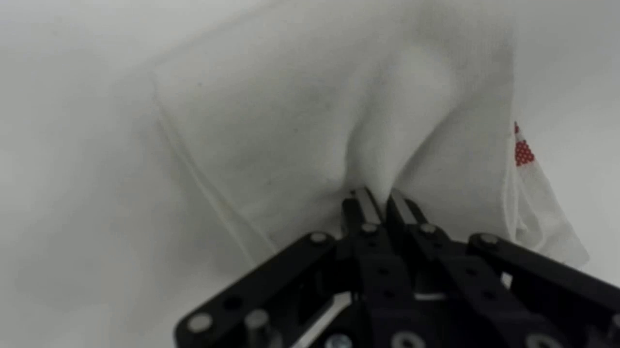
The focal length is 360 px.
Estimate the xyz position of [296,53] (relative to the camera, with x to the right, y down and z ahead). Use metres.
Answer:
(-0.007, -0.053, 0.155)

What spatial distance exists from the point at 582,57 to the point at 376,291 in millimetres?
174

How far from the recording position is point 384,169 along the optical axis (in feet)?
0.515

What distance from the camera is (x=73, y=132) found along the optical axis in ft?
0.550

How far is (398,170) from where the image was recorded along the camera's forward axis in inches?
6.27

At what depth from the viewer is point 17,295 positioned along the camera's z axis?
17.4cm

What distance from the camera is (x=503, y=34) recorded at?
146mm

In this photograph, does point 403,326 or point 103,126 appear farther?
point 103,126

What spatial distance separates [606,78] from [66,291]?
0.291m

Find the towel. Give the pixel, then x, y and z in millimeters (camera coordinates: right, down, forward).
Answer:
[261,136], at (-23, -18, 163)

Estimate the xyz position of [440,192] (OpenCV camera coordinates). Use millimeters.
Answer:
(57, 7, 159)

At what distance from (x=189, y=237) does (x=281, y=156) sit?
6.2 centimetres

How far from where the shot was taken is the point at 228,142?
0.163 meters

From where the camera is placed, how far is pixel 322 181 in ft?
0.546

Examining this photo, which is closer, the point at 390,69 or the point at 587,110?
the point at 390,69

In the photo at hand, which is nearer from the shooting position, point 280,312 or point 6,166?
point 280,312

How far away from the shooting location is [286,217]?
0.171 meters

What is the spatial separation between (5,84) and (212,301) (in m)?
0.154
